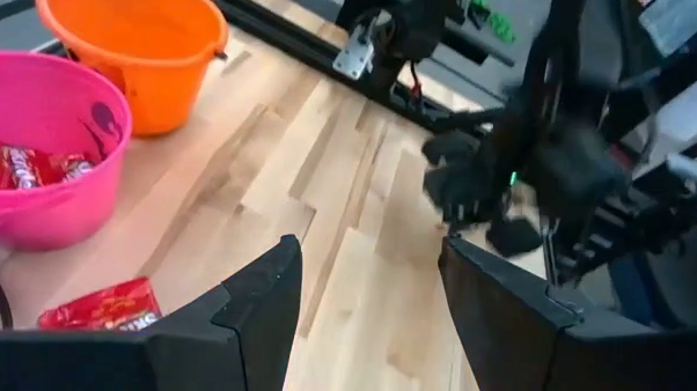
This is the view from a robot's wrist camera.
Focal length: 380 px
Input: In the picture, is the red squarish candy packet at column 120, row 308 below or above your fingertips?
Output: Below
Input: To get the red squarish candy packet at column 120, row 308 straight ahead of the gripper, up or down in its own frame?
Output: Down
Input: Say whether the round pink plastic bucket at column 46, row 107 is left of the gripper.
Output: Yes
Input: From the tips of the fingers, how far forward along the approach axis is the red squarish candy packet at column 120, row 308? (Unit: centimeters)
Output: 16.9 centimeters
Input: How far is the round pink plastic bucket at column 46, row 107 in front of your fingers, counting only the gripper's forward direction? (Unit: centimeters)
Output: 24.9 centimeters
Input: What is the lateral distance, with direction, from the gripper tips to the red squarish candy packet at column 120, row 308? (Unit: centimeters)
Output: 19.9 centimeters left
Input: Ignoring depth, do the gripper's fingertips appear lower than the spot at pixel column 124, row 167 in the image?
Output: Yes
